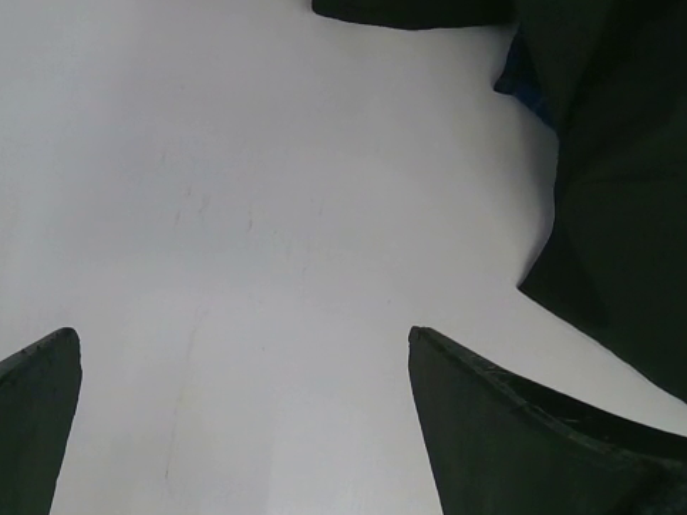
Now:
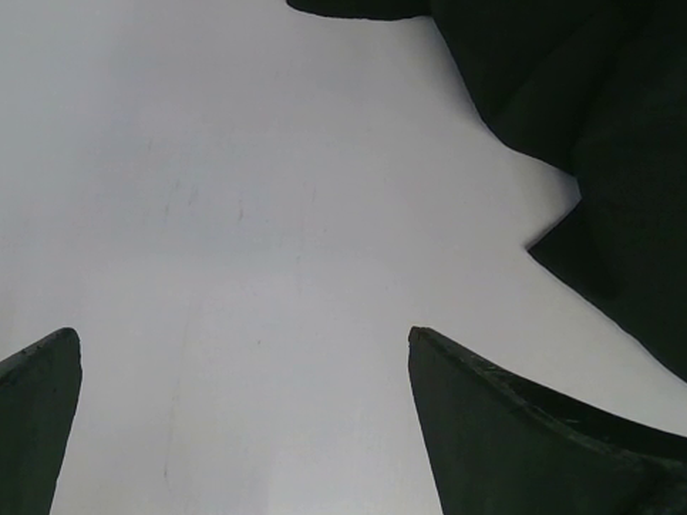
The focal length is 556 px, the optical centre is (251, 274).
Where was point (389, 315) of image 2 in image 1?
[389, 328]
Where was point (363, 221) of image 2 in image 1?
[367, 237]
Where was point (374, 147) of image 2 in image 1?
[379, 167]
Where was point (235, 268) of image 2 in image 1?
[242, 277]
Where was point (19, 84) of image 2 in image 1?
[38, 91]
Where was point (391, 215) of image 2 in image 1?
[394, 233]
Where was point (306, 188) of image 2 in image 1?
[313, 204]
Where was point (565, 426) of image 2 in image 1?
on the gripper
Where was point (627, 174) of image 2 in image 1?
[618, 203]
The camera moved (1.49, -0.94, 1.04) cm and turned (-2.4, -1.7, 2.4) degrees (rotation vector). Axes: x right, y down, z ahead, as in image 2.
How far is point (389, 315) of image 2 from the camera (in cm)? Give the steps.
In image 1: (389, 328)
Lens distortion: small
Corrected for the turn = (389, 328) rotated by (2.4, 1.7, -2.4) degrees = (408, 299)
Shift in x = 408 - 389 = 19 px
Pixels from centre = 408 - 251 = 157 px
Depth = (focal length × move right - pixels from centre × move ahead) / shift = (556 × 1.49 - 157 × 1.04) / 19 = (828.44 - 163.28) / 19 = 665.16 / 19 = 35.0 cm
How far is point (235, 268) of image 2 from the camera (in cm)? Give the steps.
In image 1: (242, 277)
Lens distortion: small
Corrected for the turn = (242, 277) rotated by (2.4, 1.7, -2.4) degrees = (258, 254)
Shift in x = 258 - 235 = 23 px
Pixels from centre = 258 - 251 = 7 px
Depth = (focal length × move right - pixels from centre × move ahead) / shift = (556 × 1.49 - 7 × 1.04) / 23 = (828.44 - 7.28) / 23 = 821.16 / 23 = 35.7 cm
